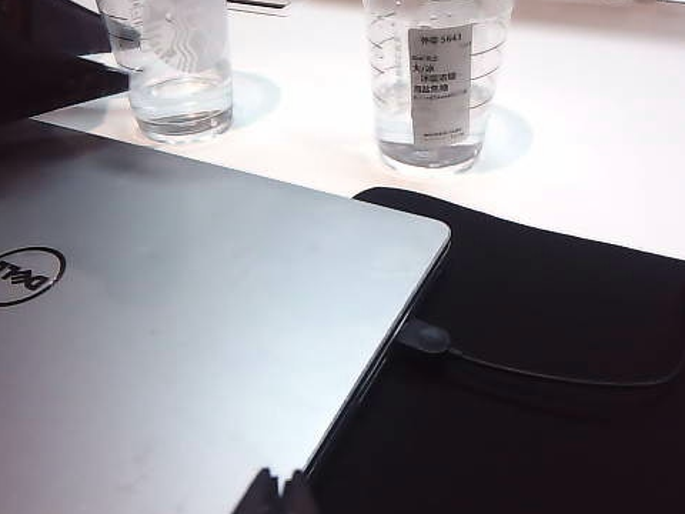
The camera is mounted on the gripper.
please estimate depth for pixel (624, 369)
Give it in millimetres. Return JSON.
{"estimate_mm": 252}
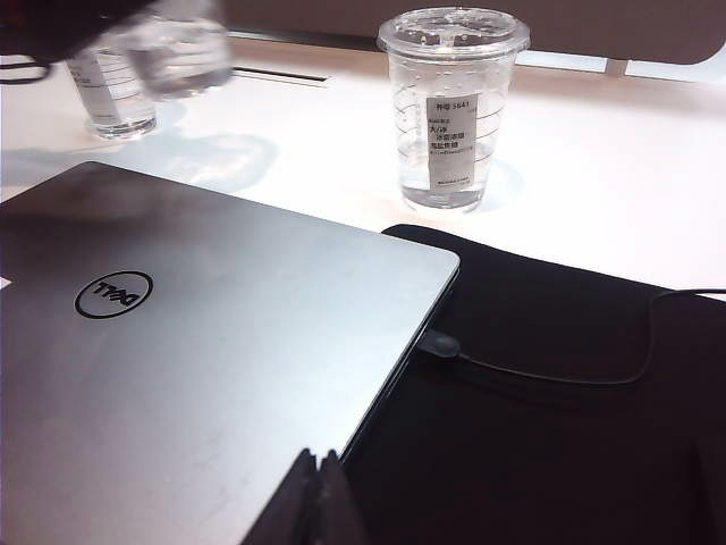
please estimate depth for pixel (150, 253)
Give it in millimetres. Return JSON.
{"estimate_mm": 312}
